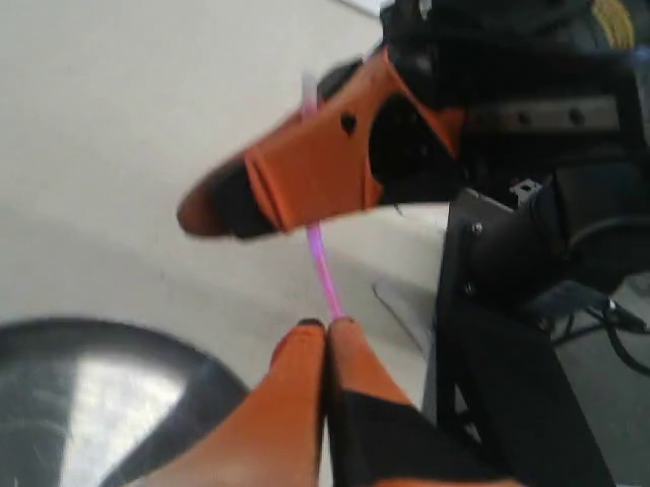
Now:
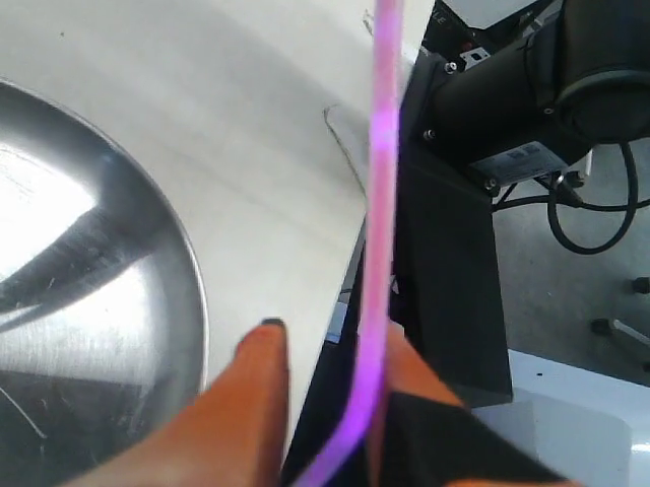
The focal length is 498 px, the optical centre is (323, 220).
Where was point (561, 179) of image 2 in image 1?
[613, 306]
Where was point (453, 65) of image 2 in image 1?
[479, 226]
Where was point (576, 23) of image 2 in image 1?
[567, 182]
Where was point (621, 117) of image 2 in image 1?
[630, 253]
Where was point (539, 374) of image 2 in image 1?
out of view
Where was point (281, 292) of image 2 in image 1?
hidden
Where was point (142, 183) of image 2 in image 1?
[229, 381]
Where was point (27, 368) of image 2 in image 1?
out of view
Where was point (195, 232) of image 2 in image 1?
hidden
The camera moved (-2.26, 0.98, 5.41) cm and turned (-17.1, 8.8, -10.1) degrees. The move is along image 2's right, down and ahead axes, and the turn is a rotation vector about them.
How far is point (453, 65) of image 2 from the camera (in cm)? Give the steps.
Match in image 1: (479, 226)
Lens distortion: small
With the camera's turn undone = (479, 226) rotated by (17.1, -8.8, 10.1) degrees = (412, 98)
Shift in x = 412 - 453 = -41 px
Pixels from centre = 412 - 323 = 89 px
Depth = (focal length * move right - pixels from centre * move ahead) / shift = (498 * (-2.26) - 89 * 5.41) / (-41) = (-1125.48 - 481.49) / (-41) = -1606.97 / (-41) = 39.2 cm
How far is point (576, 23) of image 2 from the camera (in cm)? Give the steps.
Match in image 1: (567, 182)
Lens distortion: small
With the camera's turn undone = (567, 182) rotated by (17.1, -8.8, 10.1) degrees = (504, 70)
Shift in x = 504 - 576 = -72 px
Pixels from centre = 504 - 323 = 181 px
Depth = (focal length * move right - pixels from centre * move ahead) / shift = (498 * (-2.26) - 181 * 5.41) / (-72) = (-1125.48 - 979.21) / (-72) = -2104.69 / (-72) = 29.2 cm
